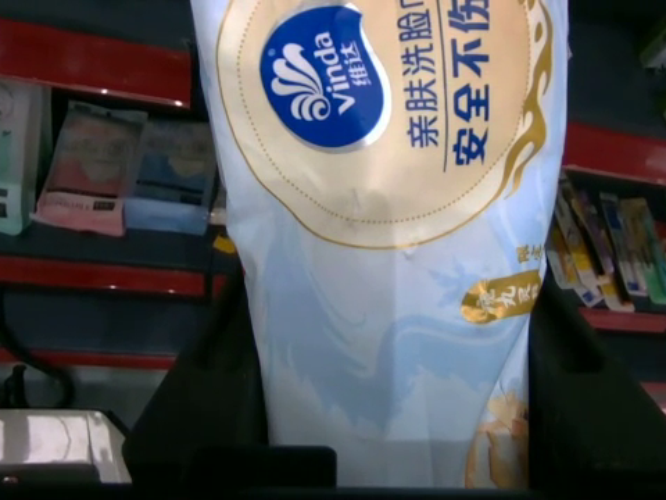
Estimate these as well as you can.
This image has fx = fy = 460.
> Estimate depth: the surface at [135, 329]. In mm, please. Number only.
1036
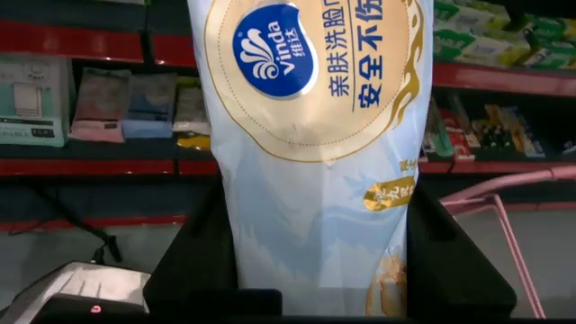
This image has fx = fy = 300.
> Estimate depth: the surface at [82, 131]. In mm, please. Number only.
733
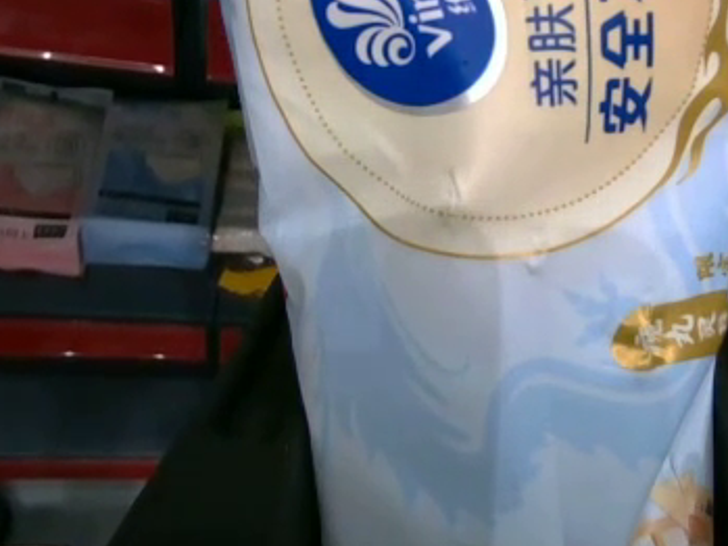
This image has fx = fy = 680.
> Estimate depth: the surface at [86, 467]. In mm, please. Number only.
1054
